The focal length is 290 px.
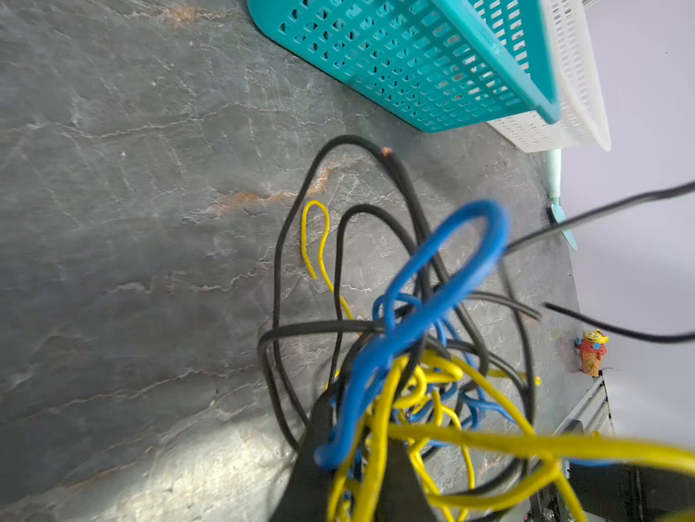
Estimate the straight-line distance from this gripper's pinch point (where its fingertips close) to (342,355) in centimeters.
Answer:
9.8

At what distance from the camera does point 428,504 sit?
0.058 m

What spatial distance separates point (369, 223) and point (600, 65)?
2.342 feet

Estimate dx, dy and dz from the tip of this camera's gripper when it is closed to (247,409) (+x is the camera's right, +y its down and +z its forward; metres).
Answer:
(-0.050, 0.021, 0.056)

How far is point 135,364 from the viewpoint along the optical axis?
12.4 cm

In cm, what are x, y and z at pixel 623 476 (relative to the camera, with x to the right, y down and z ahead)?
(31.2, 22.8, 33.5)

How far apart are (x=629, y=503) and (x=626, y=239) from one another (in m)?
0.410

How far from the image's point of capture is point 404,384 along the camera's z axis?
0.286 feet

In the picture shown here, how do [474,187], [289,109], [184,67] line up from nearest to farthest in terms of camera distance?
[184,67]
[289,109]
[474,187]

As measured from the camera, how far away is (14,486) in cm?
9.9

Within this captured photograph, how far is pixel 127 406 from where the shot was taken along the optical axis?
0.121 meters

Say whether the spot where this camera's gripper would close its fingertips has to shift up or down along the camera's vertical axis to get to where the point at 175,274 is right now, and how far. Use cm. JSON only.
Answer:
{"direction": "up", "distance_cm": 4.4}

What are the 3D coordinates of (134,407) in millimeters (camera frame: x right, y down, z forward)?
(-89, 57, 122)

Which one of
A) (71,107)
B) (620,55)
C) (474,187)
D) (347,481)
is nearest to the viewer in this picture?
(347,481)

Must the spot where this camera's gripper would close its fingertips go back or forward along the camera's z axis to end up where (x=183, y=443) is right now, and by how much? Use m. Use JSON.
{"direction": "forward", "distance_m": 0.036}

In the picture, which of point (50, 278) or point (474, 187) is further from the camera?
point (474, 187)

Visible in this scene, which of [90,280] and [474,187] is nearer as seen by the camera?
[90,280]

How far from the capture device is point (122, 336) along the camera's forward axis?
123mm

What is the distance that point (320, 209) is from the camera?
0.199 m

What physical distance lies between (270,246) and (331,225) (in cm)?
4.8

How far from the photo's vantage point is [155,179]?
0.457 ft

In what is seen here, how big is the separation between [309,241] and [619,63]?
2.521ft

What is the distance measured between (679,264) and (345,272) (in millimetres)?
644

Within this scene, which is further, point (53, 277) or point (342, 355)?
point (342, 355)

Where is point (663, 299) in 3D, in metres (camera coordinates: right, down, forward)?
(0.559, 0.064, 0.521)

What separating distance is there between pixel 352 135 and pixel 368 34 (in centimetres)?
6.7

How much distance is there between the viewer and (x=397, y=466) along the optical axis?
0.066 m
